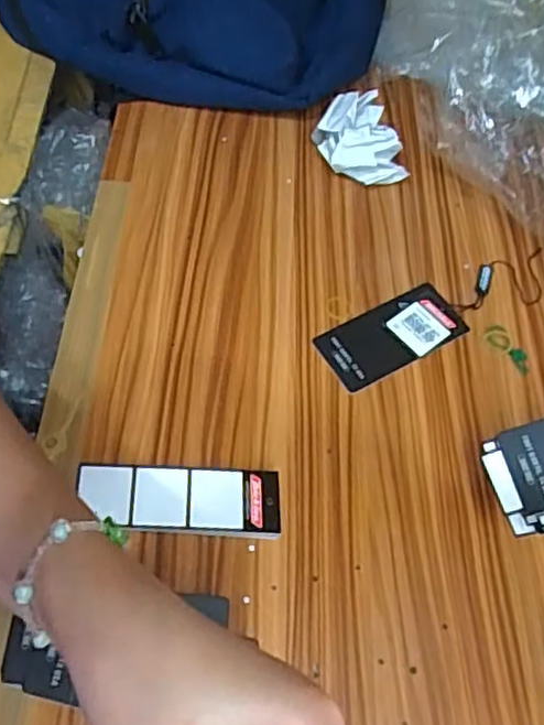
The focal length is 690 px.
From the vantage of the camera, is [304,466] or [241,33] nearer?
[304,466]

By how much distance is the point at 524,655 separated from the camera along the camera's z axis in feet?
1.352

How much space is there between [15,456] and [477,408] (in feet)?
1.066

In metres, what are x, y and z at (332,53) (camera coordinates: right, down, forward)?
(0.052, -0.268, 0.585)

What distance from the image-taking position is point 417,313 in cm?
51.4

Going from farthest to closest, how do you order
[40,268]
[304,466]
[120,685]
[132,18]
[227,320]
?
1. [40,268]
2. [132,18]
3. [227,320]
4. [304,466]
5. [120,685]

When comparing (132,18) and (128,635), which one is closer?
(128,635)

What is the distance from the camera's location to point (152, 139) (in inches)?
22.62

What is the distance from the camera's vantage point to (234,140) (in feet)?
1.920

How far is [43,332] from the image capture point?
2.088ft

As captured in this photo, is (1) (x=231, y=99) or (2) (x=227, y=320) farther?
(1) (x=231, y=99)

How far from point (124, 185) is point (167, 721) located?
42.7 centimetres

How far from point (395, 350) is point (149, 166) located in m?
0.249

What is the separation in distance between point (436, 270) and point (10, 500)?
15.28 inches

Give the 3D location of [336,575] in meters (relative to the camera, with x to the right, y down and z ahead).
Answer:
(0.036, 0.123, 0.416)

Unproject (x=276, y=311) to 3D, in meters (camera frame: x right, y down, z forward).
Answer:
(0.003, -0.038, 0.496)

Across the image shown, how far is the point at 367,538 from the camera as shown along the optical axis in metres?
0.429

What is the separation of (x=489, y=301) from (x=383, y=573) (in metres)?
0.225

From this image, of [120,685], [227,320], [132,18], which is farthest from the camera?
[132,18]

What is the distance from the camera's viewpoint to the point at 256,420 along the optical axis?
17.97 inches

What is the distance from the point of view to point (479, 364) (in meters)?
0.505

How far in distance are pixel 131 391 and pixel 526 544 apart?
0.870ft

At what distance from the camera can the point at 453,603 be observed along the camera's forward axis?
421 mm
